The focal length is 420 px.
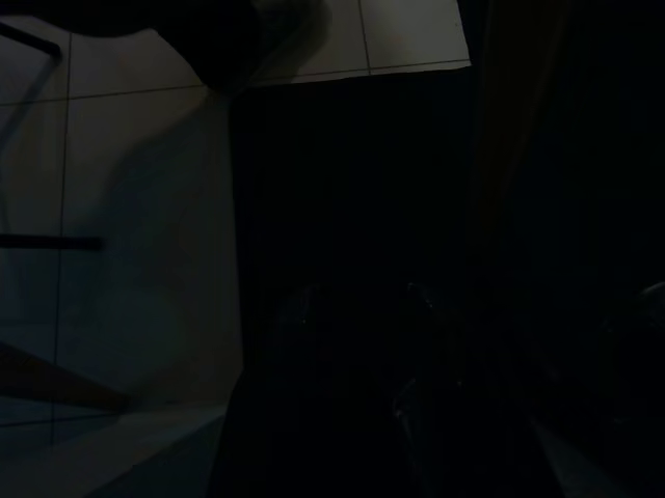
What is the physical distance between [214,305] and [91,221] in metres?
0.296

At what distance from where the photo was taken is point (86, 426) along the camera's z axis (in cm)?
69.6

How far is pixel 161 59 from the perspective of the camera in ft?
2.808

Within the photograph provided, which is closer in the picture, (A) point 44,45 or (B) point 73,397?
(B) point 73,397

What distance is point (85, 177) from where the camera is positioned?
807 mm

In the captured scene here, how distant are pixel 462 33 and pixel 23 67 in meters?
0.917

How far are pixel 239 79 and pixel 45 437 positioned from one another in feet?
2.419

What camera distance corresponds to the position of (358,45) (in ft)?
2.810

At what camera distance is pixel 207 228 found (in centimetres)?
77.9

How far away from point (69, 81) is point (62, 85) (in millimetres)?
15

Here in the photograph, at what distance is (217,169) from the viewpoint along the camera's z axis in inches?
31.64

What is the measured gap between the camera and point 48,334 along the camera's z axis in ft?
2.441

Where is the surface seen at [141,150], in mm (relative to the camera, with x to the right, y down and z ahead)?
(-380, -194, 816)

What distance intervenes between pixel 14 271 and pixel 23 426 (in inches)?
11.03

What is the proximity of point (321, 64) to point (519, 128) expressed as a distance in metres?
0.583

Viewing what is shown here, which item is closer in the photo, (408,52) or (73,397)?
(73,397)

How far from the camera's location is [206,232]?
2.550 ft

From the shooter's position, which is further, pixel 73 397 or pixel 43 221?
pixel 43 221

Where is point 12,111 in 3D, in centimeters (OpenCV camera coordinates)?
(-65.5, -28.1, 83.9)

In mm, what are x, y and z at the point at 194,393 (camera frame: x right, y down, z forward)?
(-241, 249, 714)

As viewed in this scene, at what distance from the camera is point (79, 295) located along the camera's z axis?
0.760 meters
